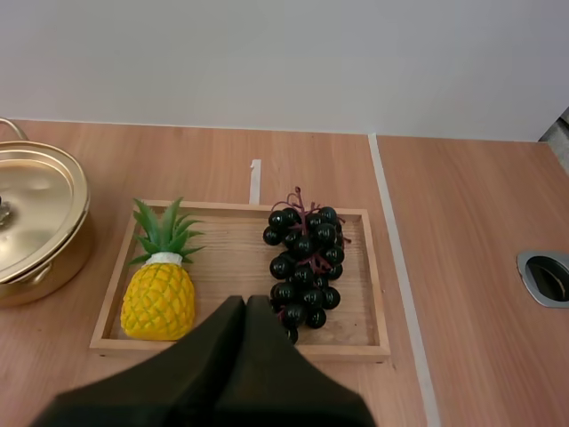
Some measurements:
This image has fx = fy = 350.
Query: Is the point at (461, 286) nearer to the camera than the point at (307, 342), or the other way round?
Result: The nearer one is the point at (307, 342).
Query: Range to the grapes at (302, 258)? Give it in centimeters.
Result: The camera is 32 centimeters from the grapes at (302, 258).
Query: I'd like to know the distance between the grapes at (302, 258) and the point at (122, 19). Give it in centimeters.
Result: About 32 centimeters.
Query: Estimate how far from the lens the point at (122, 19) is. Give it in centimeters.
Result: Close to 36 centimeters.
Query: What's the range from the camera to the point at (497, 310)? Give it in centimeters.
Result: The camera is 36 centimeters from the point at (497, 310).
